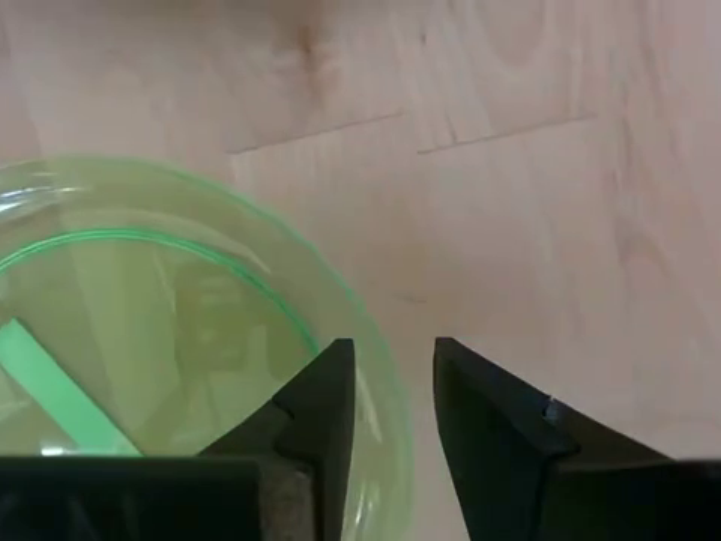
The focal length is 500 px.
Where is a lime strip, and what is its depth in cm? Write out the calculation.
Pixel: (20, 353)
Edge pixels: (46, 412), (76, 384)
Apparent span = sqrt((76 - 46)^2 + (412 - 384)^2) = 41 px
Real span ≈ 1.1 cm
Distance = focal length * real span / apparent span = 500 * 1.1 / 41 = 13.4 cm
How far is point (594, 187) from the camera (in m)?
0.123
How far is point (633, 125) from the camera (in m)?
0.120
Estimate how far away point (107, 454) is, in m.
0.129
